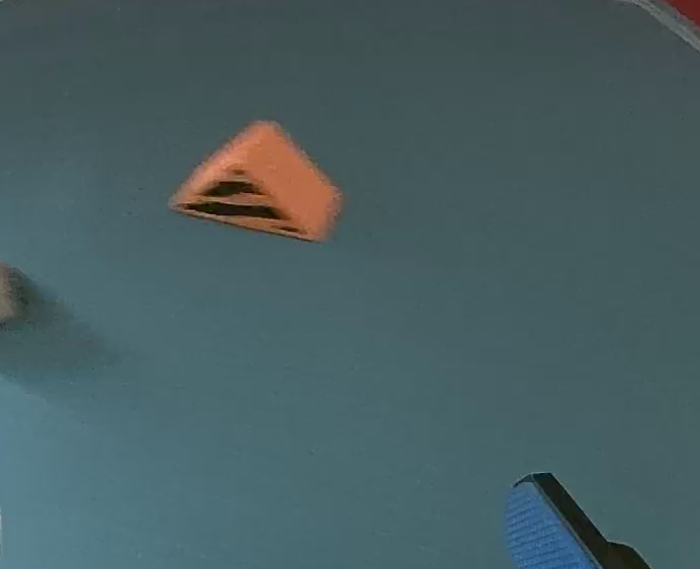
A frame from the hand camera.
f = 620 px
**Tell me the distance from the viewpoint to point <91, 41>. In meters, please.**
Its depth is about 0.337 m.

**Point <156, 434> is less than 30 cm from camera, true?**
yes

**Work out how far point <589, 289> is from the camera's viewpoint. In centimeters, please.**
Depth: 19.8 cm.

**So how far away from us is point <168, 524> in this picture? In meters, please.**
0.135 m, roughly.

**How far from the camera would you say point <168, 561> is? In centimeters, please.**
12.8 cm or so.

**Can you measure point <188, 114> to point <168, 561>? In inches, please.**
About 7.9 in, straight-line.

